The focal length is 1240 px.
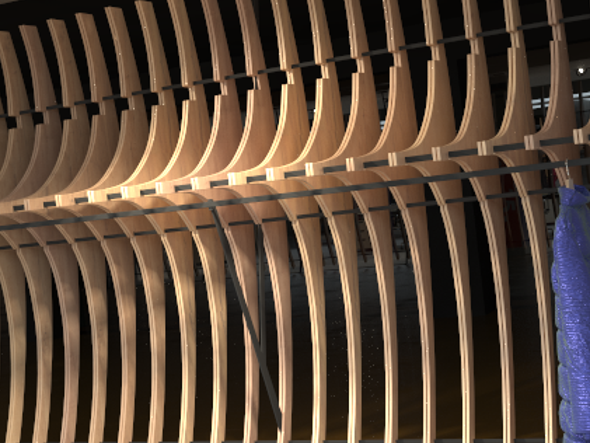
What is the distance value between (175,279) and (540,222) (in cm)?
185

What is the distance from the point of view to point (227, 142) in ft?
20.7

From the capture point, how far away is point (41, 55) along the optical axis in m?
6.76

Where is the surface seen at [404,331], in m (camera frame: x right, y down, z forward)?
(1.01, 1.03, 11.88)

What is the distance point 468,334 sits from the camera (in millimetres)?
5944

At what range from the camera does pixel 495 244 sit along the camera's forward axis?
582cm

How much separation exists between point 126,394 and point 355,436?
1.30m

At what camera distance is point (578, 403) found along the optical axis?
472cm

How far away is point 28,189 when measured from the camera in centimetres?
653

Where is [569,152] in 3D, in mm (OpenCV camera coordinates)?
(1190, -304, 5653)

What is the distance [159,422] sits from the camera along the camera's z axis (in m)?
6.49

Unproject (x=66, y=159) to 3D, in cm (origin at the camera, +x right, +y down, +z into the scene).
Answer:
(-122, -33, 657)

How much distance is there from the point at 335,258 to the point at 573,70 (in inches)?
121

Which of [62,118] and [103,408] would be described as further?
[62,118]

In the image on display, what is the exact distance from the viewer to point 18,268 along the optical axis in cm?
699

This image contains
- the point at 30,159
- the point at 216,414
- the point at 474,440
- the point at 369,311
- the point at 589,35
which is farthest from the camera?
the point at 369,311

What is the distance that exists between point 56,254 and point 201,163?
1177mm

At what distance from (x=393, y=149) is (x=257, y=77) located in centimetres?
91

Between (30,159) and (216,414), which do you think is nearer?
(216,414)

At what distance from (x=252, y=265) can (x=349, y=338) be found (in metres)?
0.67

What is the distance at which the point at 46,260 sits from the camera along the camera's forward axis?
6946 millimetres

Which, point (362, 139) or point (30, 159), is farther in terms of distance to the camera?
point (30, 159)

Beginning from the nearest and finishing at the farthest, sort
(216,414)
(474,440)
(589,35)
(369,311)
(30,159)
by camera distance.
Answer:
(474,440) < (216,414) < (30,159) < (589,35) < (369,311)
